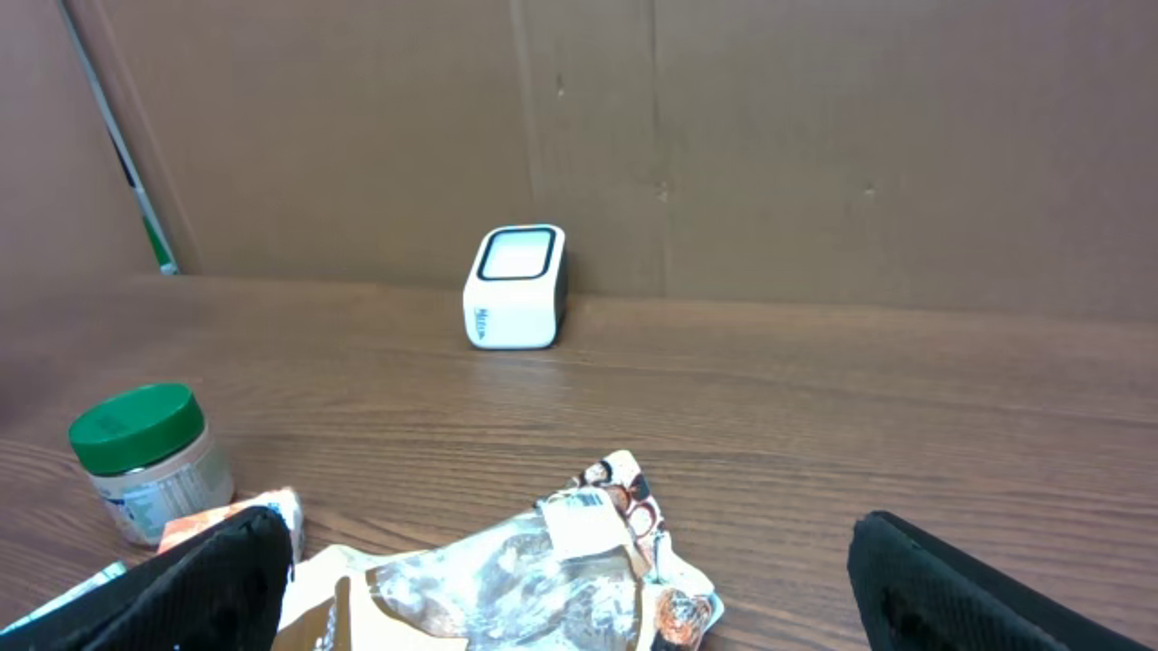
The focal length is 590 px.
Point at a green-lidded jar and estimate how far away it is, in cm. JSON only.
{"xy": [147, 451], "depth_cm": 34.2}
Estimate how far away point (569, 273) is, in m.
0.687
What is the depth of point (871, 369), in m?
0.470
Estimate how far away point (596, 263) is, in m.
0.668
